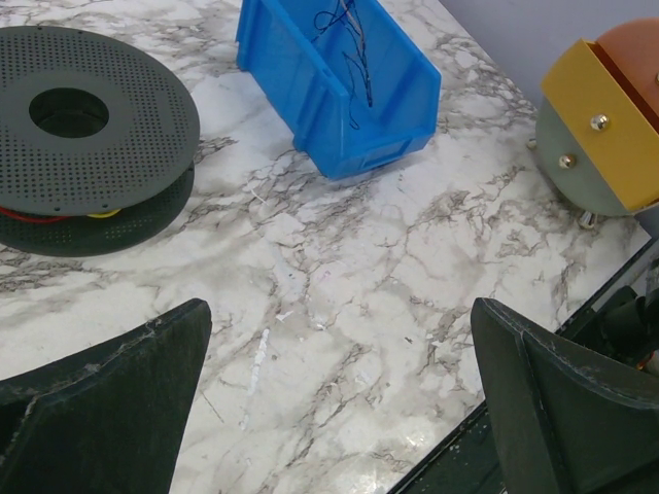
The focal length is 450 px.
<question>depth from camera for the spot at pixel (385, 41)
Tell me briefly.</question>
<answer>About 54.2 cm.</answer>
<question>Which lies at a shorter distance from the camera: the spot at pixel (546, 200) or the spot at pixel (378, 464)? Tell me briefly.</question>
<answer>Should be the spot at pixel (378, 464).</answer>
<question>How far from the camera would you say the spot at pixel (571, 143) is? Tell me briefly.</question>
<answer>Close to 59.4 cm.</answer>
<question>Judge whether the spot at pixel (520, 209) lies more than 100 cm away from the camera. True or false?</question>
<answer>false</answer>
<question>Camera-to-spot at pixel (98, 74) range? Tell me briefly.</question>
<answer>Roughly 40.4 cm.</answer>
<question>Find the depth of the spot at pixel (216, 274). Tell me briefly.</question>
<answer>About 41.7 cm.</answer>
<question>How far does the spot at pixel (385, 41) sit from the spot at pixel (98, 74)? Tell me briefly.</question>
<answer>Estimated: 31.9 cm.</answer>
